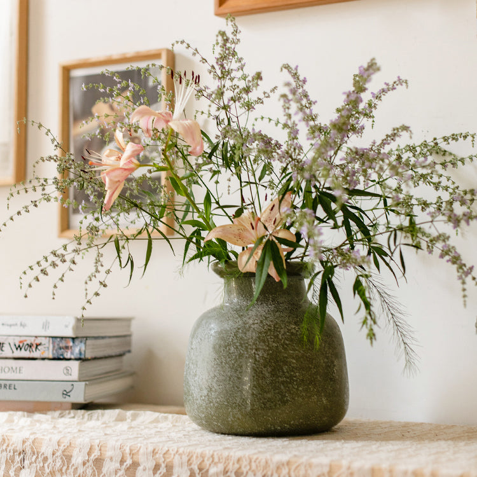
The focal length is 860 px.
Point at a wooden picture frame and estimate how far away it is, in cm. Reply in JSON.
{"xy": [88, 100], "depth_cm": 149.5}
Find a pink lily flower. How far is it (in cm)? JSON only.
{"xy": [254, 232], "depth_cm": 106.8}
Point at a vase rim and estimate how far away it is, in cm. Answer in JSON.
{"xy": [235, 273], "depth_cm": 112.7}
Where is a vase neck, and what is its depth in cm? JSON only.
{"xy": [266, 291], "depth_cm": 111.6}
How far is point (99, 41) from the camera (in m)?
1.50
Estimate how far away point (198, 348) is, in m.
1.12
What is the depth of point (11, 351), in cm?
131.3
